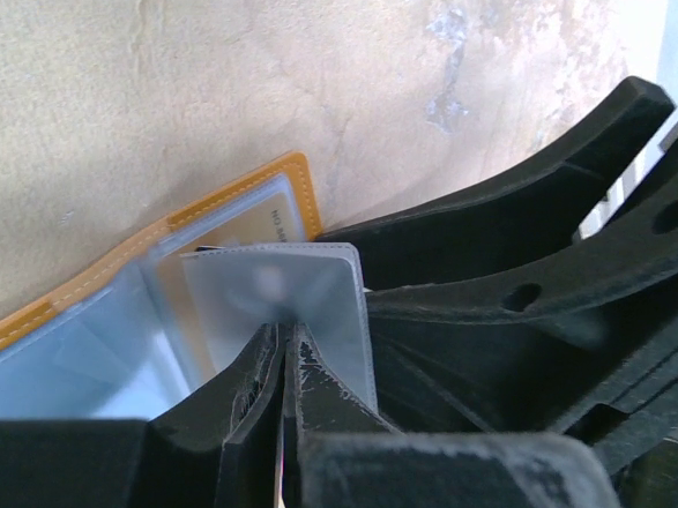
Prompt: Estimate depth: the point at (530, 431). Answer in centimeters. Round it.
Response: 13

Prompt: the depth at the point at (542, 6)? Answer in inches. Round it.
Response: 11

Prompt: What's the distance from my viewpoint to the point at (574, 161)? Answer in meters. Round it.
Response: 0.15

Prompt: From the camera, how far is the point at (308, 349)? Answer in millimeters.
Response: 117

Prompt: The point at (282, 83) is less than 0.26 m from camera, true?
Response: yep

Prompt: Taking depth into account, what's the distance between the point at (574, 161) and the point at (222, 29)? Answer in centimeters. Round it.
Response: 11

